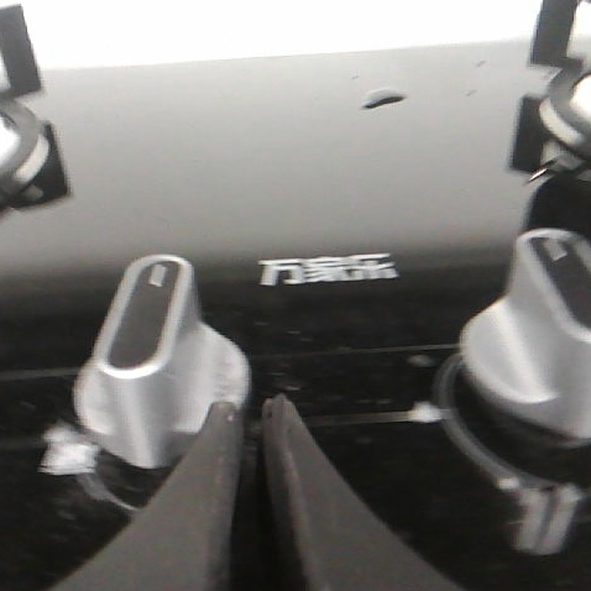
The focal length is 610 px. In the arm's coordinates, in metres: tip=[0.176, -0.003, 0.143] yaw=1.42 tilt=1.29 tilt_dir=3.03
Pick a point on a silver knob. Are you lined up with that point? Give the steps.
Silver knob: at (153, 359)
Going straight down, the gripper lands at: (265, 542)
Offset right in the picture ≈ -0.020 m
Offset up in the picture ≈ 0.018 m
Picture right, in the arm's axes = (cos(yaw), sin(yaw)) = (cos(1.42), sin(1.42)) = (0.150, 0.989)
Picture up, in the arm's axes = (-sin(yaw), cos(yaw)) = (-0.989, 0.150)
Move = offset right × picture right + offset up × picture up = -0.020 × (0.150, 0.989) + 0.018 × (-0.989, 0.150) = (-0.021, -0.017) m
Goal = tip + move = (0.176, -0.003) + (-0.021, -0.017) = (0.155, -0.020) m
Length of the move = √((-0.021)² + (-0.017)²) = 0.027 m
Lined up (within 0.02 m)? 0.027 ≥ 0.02, so no
